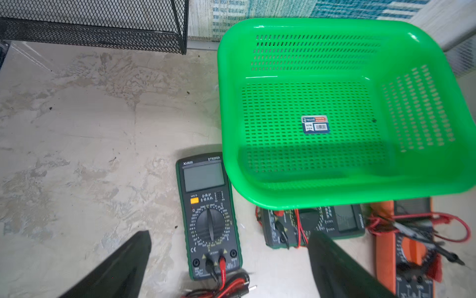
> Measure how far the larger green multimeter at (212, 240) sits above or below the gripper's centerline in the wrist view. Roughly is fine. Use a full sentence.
The vertical component of the larger green multimeter at (212, 240)'s offset from the gripper axis, in the wrist image, is 6 in down.
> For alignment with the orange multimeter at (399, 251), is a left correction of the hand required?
no
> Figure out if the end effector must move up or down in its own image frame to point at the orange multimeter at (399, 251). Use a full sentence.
In the wrist camera frame, the gripper points at the orange multimeter at (399, 251) by going down.
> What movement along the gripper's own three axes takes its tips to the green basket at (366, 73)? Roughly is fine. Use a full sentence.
Getting the fingertips onto the green basket requires moving 11 in right, 2 in up and 12 in forward.
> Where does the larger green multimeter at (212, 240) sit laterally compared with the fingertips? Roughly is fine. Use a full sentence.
With respect to the gripper tips, the lateral displacement of the larger green multimeter at (212, 240) is 1 in left.
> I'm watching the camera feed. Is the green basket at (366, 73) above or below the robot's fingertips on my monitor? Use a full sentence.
In the image, the green basket at (366, 73) is above the robot's fingertips.
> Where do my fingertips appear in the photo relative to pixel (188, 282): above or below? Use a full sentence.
In the photo, the fingertips are above pixel (188, 282).
